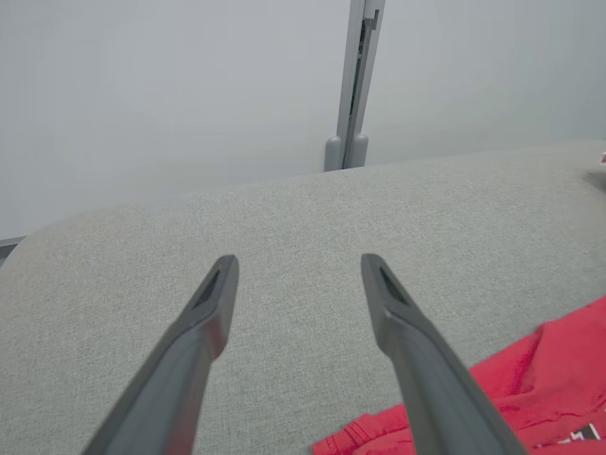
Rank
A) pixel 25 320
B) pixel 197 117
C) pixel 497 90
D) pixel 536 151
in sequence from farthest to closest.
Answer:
pixel 497 90, pixel 197 117, pixel 536 151, pixel 25 320

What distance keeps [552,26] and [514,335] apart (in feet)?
2.576

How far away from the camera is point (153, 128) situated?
0.628m

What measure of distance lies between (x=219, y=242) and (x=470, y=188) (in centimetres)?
34.5

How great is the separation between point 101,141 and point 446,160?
2.155ft

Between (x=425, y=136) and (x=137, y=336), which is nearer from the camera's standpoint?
(x=137, y=336)

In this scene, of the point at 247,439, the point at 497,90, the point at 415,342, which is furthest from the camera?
the point at 497,90

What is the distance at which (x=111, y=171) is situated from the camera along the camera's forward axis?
2.214 feet

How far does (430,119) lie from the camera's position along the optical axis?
785 mm

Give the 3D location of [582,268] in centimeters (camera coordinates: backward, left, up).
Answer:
(-32.6, -30.5, -4.5)

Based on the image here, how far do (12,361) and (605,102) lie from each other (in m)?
1.411

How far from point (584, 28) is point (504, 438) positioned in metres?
1.038

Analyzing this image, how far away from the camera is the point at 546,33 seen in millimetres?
679

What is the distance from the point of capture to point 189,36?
1.728ft

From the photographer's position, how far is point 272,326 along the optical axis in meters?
0.284

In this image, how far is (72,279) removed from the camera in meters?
0.332

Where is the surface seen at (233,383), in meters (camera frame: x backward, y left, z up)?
(-0.251, 0.056, -0.126)

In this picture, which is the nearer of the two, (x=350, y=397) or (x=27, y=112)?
(x=350, y=397)

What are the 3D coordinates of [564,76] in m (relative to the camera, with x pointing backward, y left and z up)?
(-0.776, -0.690, 0.400)

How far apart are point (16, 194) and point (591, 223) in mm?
1031

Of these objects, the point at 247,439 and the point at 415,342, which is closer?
the point at 415,342

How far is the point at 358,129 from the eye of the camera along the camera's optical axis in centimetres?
74.9

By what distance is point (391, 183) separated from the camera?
0.441 meters
